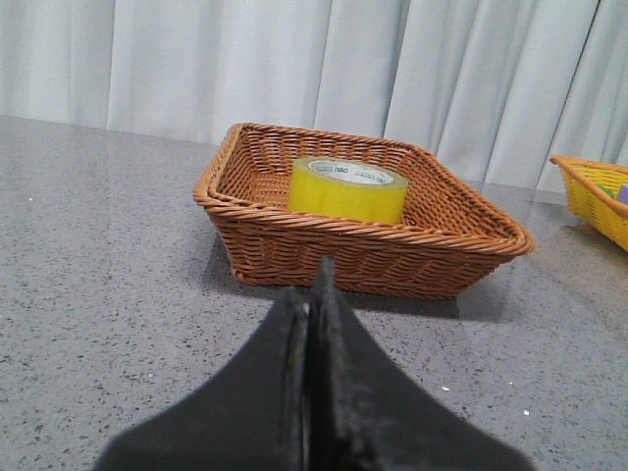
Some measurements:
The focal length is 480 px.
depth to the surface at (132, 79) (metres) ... 0.723
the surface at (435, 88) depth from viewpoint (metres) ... 0.759
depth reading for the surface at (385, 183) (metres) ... 0.467
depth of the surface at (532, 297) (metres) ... 0.405
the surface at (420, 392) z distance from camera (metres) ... 0.074
